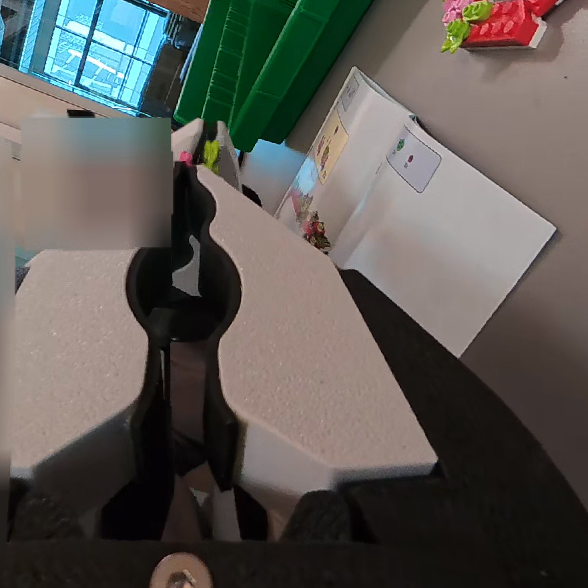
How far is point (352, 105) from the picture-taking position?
0.325m

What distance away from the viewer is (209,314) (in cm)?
25.5

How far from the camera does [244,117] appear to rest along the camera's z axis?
0.443m

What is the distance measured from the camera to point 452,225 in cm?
21.7

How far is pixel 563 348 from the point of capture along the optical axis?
164mm

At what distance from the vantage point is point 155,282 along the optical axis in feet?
0.342

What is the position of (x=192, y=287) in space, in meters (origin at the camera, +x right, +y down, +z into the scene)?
(-0.046, -0.005, 0.231)

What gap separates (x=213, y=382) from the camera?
78 millimetres

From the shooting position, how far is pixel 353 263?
0.275 metres

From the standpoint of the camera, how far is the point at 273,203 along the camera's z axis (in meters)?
0.456

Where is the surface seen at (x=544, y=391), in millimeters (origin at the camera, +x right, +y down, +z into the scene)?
(63, 23, 165)
